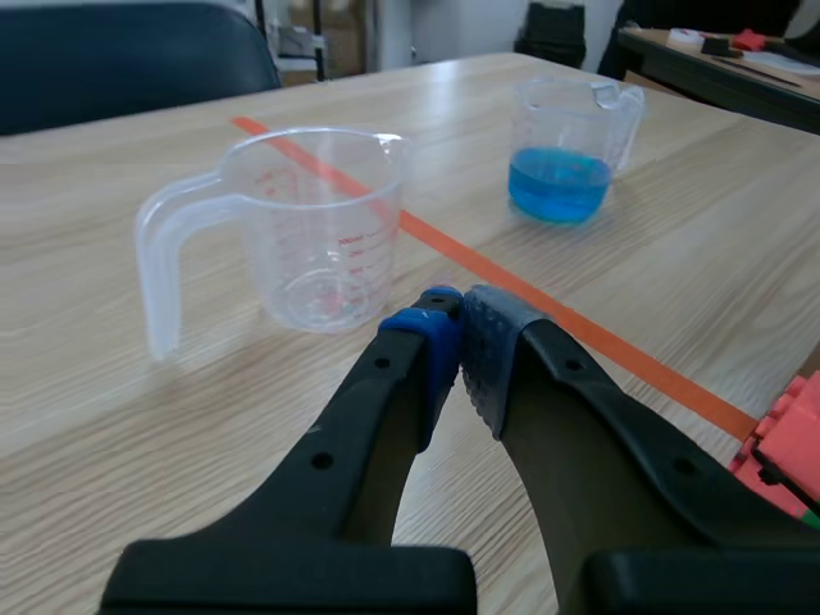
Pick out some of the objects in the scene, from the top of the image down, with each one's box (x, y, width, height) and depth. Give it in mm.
- black chair: [0, 3, 281, 132]; 582 mm
- clear plastic measuring cup: [509, 79, 135, 144]; 344 mm
- orange tape strip: [232, 117, 525, 324]; 266 mm
- clear plastic measuring cup: [136, 128, 273, 231]; 210 mm
- blue liquid: [509, 149, 102, 74]; 369 mm
- red object: [729, 372, 91, 146]; 203 mm

